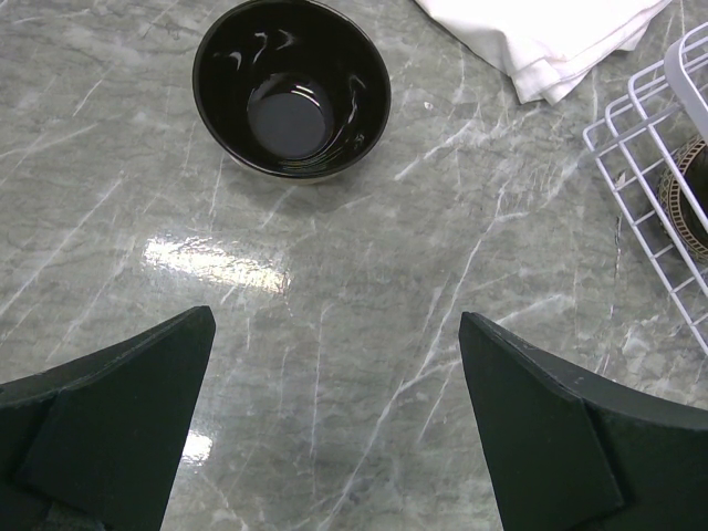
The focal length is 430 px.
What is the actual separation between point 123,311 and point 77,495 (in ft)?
0.692

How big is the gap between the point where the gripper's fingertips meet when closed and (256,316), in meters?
0.147

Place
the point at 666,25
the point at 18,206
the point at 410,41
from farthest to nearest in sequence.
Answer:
the point at 666,25, the point at 410,41, the point at 18,206

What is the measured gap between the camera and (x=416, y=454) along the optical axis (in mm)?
293

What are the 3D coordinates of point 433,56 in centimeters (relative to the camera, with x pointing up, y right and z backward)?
(16.6, 6.3, -33.8)

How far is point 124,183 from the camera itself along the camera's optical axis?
278 mm

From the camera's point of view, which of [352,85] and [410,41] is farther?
[410,41]

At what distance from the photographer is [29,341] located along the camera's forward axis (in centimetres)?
25.5

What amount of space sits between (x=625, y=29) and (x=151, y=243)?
15.72 inches

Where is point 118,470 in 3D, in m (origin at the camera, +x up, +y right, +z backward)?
(-0.043, -0.050, -0.092)

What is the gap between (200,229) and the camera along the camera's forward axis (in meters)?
0.284

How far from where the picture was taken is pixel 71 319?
26.1cm

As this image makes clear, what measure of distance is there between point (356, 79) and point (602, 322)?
26.1 centimetres

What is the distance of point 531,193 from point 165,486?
1.044ft

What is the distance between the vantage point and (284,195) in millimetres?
299

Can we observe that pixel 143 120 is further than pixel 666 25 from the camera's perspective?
No

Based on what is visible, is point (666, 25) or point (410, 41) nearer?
point (410, 41)

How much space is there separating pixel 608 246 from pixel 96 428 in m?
0.373

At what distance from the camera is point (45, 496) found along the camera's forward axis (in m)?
0.071

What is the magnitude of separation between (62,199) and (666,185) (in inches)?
17.79

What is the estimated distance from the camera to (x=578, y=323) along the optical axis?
13.10 inches

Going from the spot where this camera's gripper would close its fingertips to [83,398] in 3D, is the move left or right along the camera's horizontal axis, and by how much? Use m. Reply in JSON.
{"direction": "left", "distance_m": 0.044}

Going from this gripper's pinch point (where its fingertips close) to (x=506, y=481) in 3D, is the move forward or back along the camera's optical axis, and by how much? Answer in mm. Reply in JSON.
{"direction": "back", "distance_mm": 45}

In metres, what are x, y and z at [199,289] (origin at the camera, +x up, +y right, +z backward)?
(-0.014, -0.098, -0.279)

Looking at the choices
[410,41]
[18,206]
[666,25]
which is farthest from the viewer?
[666,25]

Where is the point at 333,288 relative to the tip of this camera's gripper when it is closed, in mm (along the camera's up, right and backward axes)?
(4, -7, -148)

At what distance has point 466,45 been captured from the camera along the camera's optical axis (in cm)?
34.5
